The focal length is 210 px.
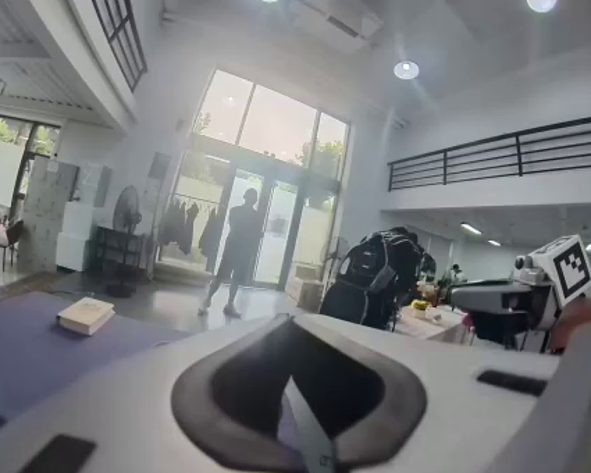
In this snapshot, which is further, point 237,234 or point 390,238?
point 237,234

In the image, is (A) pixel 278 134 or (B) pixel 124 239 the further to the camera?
(A) pixel 278 134

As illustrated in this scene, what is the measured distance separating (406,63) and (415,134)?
187.4 centimetres

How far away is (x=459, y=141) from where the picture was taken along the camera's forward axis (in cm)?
345.5

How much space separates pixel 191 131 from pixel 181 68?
1321 mm

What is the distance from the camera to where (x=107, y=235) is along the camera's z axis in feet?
8.61

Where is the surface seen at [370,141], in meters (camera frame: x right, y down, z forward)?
(1.995, -2.475, 4.997)

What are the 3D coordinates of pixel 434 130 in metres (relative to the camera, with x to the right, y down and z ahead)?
(3.285, -2.413, 4.016)

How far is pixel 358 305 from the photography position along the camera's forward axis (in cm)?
126.8

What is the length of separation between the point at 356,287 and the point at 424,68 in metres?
5.06

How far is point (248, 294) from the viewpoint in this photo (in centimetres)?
382.5

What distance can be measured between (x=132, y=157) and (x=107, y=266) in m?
1.80

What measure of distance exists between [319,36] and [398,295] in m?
4.73

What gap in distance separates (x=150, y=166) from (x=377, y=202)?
5.05 meters

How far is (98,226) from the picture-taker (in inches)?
100.40

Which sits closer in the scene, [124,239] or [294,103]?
[124,239]

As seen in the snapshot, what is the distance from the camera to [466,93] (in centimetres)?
324.7

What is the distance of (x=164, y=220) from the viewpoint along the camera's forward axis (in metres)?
3.16

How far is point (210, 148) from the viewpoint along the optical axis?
3.63 m

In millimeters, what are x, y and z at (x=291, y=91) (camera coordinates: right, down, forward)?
(-84, -3393, 4223)

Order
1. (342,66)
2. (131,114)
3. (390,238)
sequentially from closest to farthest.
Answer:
1. (390,238)
2. (131,114)
3. (342,66)

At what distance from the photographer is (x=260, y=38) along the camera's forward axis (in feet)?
10.28

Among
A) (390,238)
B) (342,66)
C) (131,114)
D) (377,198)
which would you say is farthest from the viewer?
(377,198)
